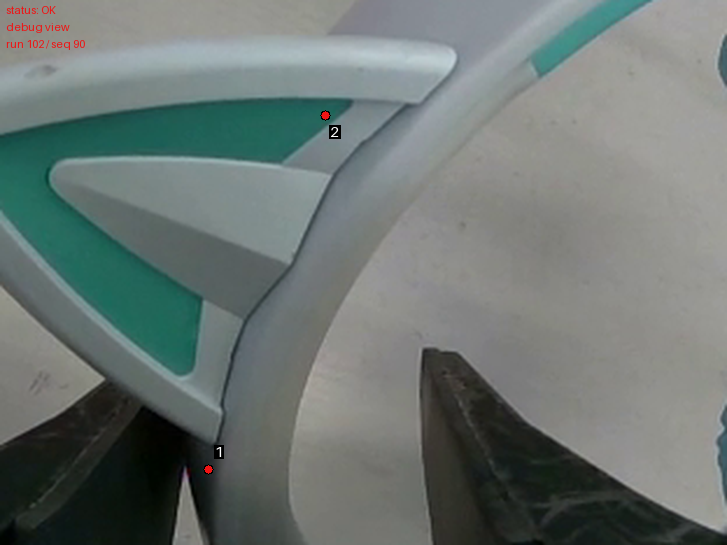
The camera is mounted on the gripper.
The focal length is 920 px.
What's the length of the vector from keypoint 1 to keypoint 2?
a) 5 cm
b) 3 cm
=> a
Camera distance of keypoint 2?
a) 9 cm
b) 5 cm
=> a
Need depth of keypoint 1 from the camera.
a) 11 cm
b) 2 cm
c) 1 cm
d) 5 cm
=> a
